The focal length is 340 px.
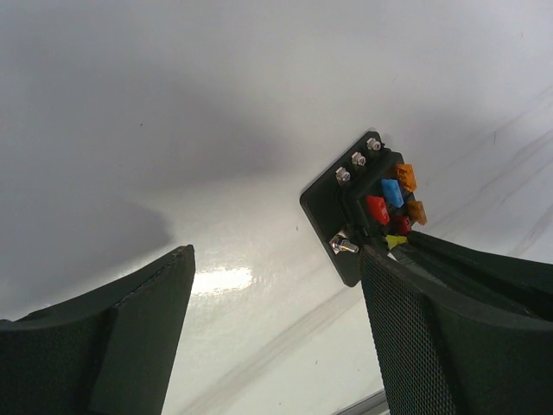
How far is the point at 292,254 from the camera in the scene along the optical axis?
0.200m

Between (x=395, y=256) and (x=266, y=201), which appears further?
(x=395, y=256)

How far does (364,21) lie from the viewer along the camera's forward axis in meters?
0.190

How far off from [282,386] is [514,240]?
0.345 m

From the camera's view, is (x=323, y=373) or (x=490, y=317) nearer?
(x=490, y=317)

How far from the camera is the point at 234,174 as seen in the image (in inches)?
6.52

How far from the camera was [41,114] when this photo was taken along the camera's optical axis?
11.7cm

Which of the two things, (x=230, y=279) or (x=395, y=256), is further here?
(x=395, y=256)

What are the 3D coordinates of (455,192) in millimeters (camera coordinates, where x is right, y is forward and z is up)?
(158, 295, 15)

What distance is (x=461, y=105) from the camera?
267 mm

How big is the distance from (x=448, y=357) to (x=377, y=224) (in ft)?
0.421

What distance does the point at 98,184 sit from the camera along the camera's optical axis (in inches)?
5.22

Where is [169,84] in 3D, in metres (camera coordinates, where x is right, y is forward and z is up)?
(-0.044, 0.139, 0.052)

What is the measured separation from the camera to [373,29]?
0.640 feet

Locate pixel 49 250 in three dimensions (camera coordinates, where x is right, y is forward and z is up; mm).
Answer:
(-87, 128, -16)

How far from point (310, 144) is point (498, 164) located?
9.74 inches

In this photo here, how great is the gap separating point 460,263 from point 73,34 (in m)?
0.198

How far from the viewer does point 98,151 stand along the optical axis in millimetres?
130

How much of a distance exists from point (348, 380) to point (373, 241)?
0.131m

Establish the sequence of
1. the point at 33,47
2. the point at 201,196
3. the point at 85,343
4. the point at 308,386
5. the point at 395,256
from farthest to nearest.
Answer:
the point at 308,386 > the point at 395,256 > the point at 201,196 > the point at 33,47 > the point at 85,343

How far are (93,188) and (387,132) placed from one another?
17.7 centimetres

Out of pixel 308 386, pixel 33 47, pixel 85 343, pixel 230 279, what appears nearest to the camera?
pixel 85 343

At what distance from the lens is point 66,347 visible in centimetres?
6.3
